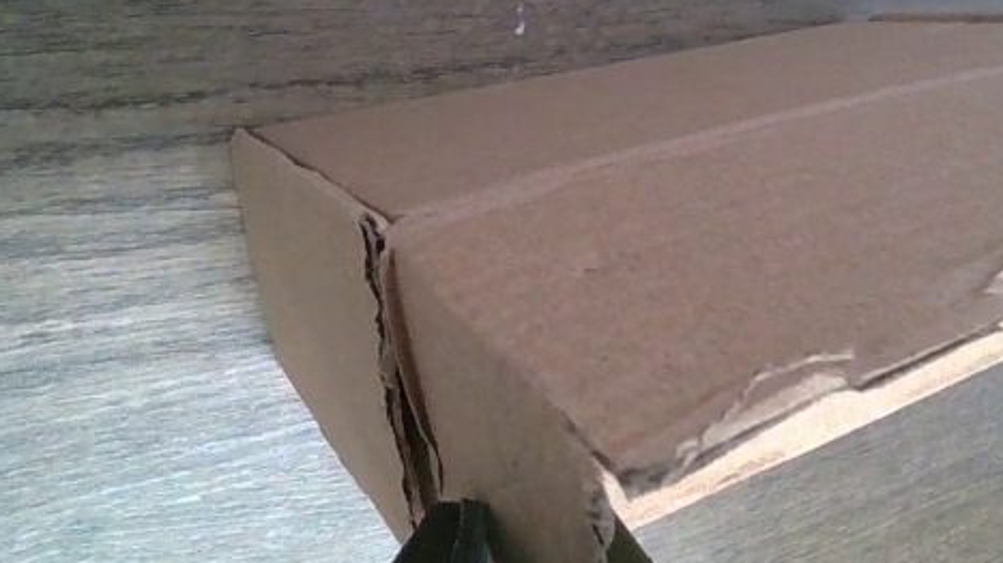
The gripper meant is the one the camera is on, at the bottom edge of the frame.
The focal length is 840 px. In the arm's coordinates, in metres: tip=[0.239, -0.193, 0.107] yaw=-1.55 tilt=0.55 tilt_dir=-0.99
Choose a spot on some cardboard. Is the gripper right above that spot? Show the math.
Cardboard: pixel (546, 286)
Where the gripper would land: (520, 548)
Gap right in the picture ≈ 0.004 m
Gap up in the picture ≈ 0.030 m
Picture right, in the arm's axes = (cos(yaw), sin(yaw)) = (cos(-1.55), sin(-1.55)) = (0.021, -1.000)
Picture up, in the arm's axes = (-sin(yaw), cos(yaw)) = (1.000, 0.021)
Move = gap right × picture right + gap up × picture up = 0.004 × (0.021, -1.000) + 0.030 × (1.000, 0.021) = (0.030, -0.003) m
Goal = tip + move = (0.239, -0.193) + (0.030, -0.003) = (0.269, -0.196) m
Distance to move = √(0.030² + (-0.003)²) = 0.030 m
Lined up (within 0.02 m)? 0.030 ≥ 0.02, so no
